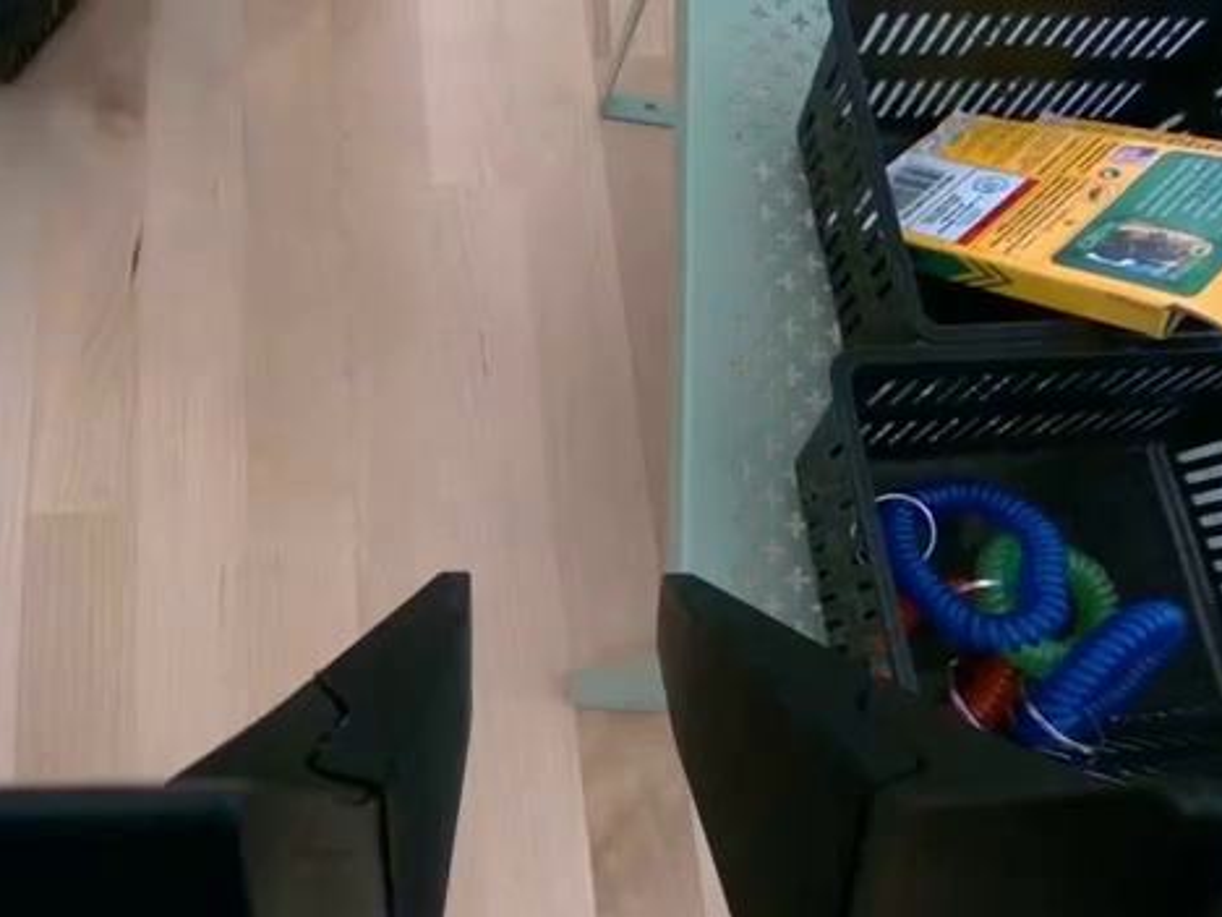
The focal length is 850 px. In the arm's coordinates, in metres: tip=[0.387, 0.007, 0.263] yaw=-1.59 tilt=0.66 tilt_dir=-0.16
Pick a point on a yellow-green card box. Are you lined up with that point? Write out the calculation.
Yellow-green card box: pixel (1100, 192)
Where the gripper would land if it went straight down: (448, 690)
Error right in the image ~ 0.171 m
Error up in the image ~ 0.131 m
Image right, in the arm's axes = (cos(yaw), sin(yaw)) = (cos(-1.59), sin(-1.59)) = (-0.019, -1.000)
Image up, in the arm's axes = (-sin(yaw), cos(yaw)) = (1.000, -0.019)
Move = error right * image right + error up * image up = 0.171 * (-0.019, -1.000) + 0.131 * (1.000, -0.019) = (0.128, -0.173) m
New position = tip + move = (0.387, 0.007) + (0.128, -0.173) = (0.515, -0.166) m
Length of the move = sqrt(0.128**2 + (-0.173)**2) = 0.215 m
Lined up (within 0.02 m)? 0.215 >= 0.02, so no
